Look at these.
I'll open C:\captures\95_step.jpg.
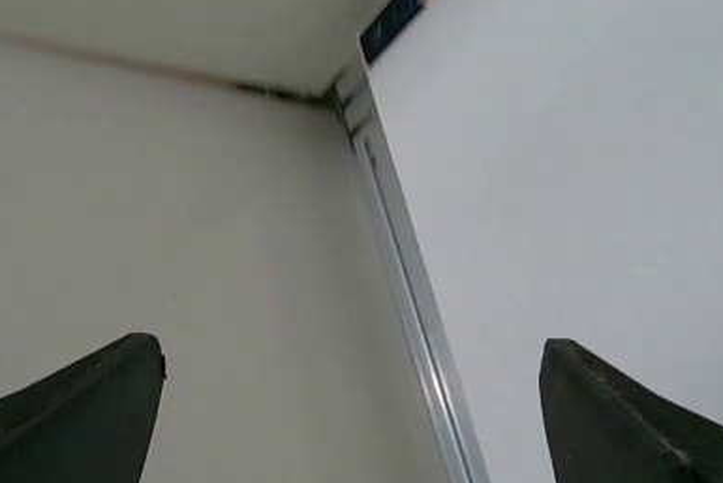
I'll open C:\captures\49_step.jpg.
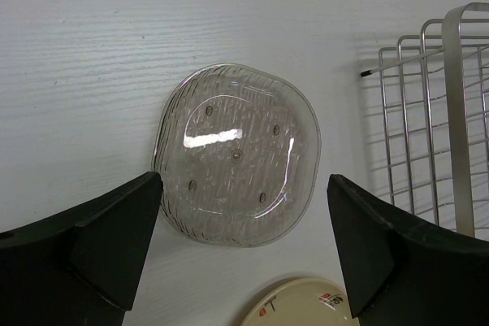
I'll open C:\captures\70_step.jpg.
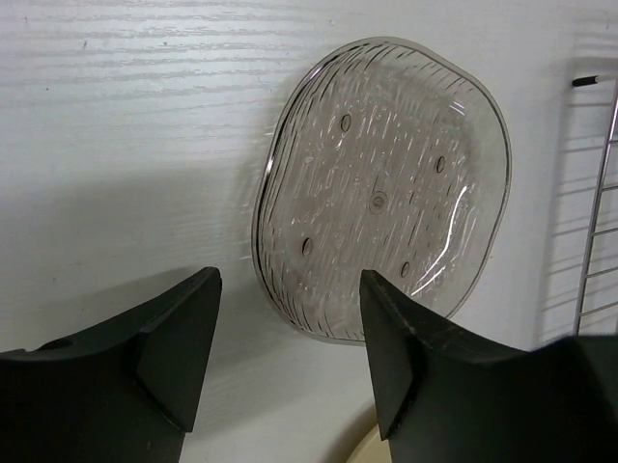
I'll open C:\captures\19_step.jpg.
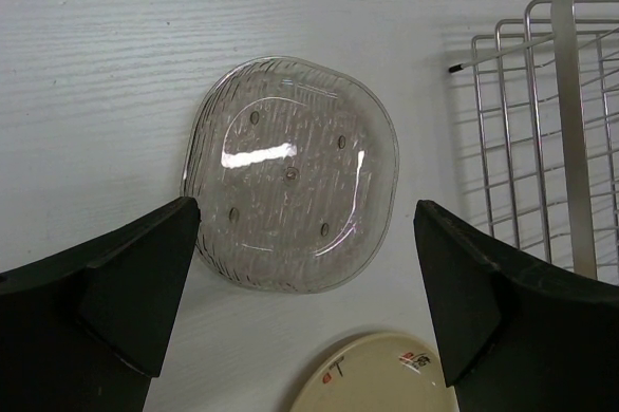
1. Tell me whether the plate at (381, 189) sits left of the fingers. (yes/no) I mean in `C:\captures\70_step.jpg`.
No
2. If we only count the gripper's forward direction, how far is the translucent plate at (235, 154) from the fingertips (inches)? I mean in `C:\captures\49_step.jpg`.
It's 3.4 inches.
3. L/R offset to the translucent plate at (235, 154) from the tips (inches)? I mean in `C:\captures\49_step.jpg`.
Looks like 0.4 inches left.
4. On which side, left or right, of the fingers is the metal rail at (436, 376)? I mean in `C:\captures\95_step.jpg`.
Should be right.
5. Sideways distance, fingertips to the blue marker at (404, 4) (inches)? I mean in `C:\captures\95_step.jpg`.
For the blue marker at (404, 4): 1.0 inches right.
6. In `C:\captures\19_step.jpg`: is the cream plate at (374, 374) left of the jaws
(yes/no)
No
